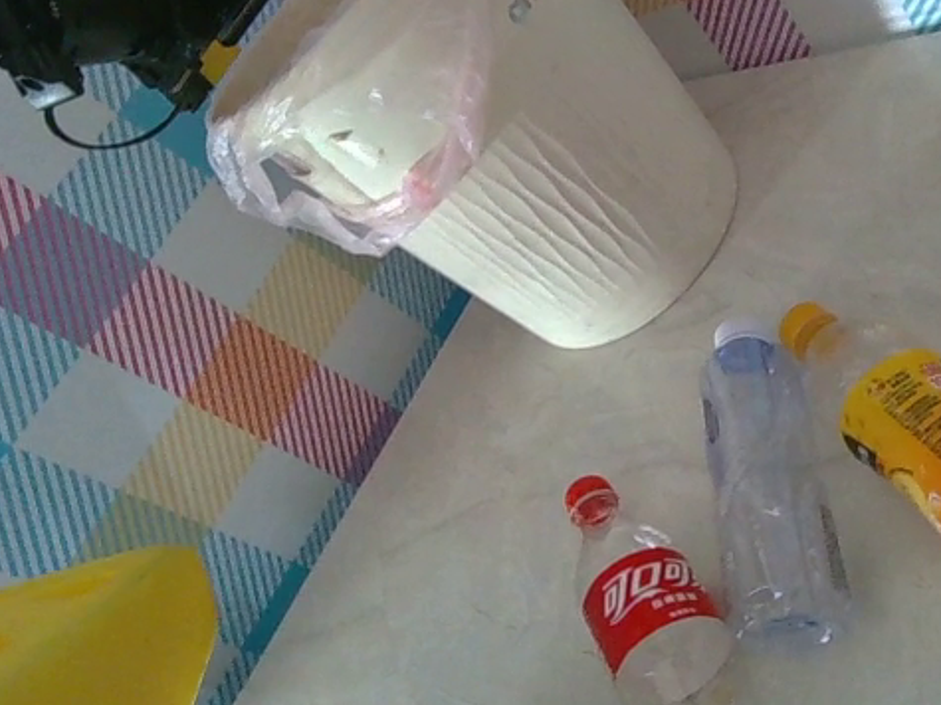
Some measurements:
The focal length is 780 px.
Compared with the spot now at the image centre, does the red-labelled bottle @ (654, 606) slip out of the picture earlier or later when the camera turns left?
earlier
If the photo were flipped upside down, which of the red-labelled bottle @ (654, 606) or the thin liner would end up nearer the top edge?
the red-labelled bottle
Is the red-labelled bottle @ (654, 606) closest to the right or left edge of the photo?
right
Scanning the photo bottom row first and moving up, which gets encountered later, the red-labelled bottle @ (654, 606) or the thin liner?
the thin liner
